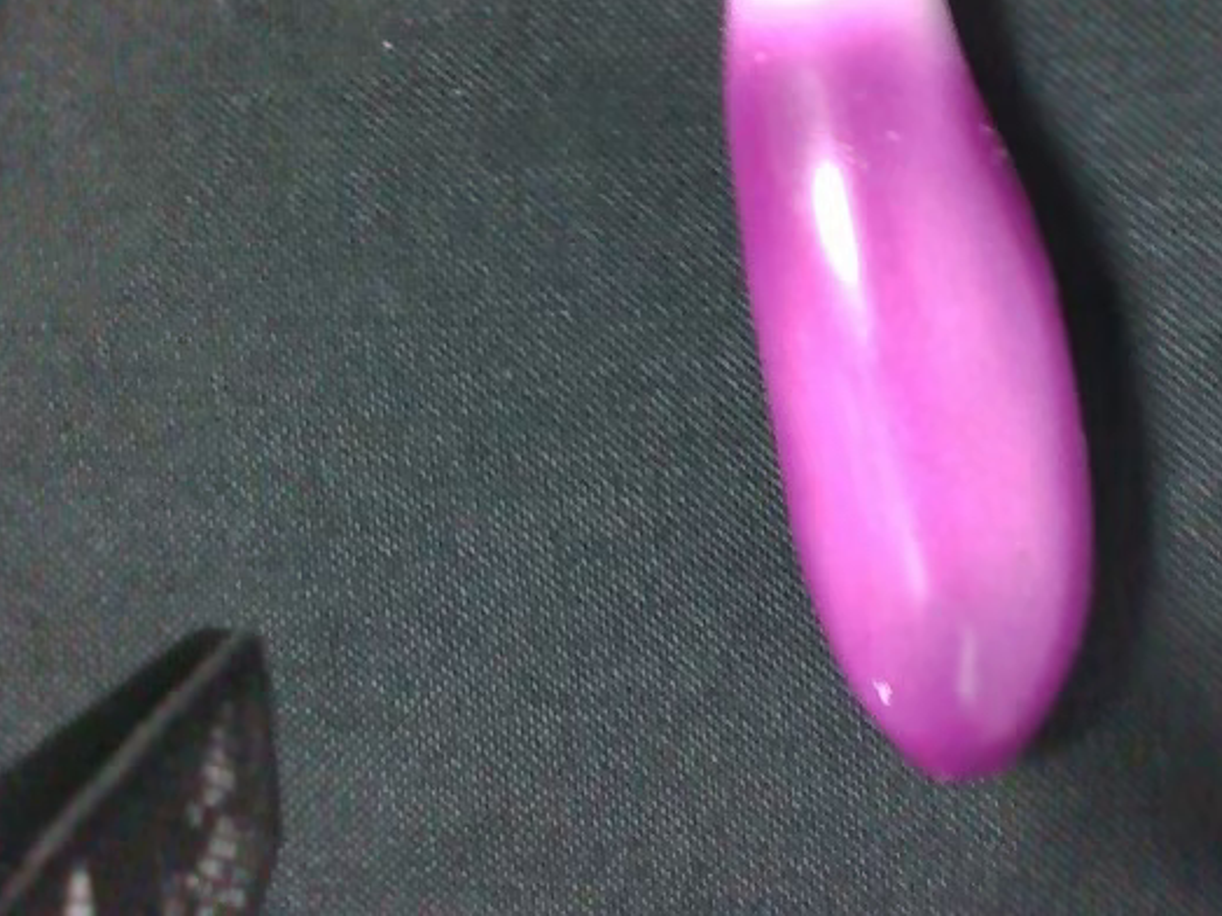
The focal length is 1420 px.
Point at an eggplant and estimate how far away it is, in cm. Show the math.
Pixel: (907, 447)
Opposite edges: (750, 305), (1042, 252)
Size in the image = sqrt((1042 - 750)**2 + (305 - 252)**2) = 297 px
Real size ~ 4.7 cm
Distance from the camera = focal length * real size / size in the image = 1420 * 4.7 / 297 = 22.5 cm
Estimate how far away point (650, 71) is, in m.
0.264
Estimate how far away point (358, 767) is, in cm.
27.9
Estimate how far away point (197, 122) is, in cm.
27.2
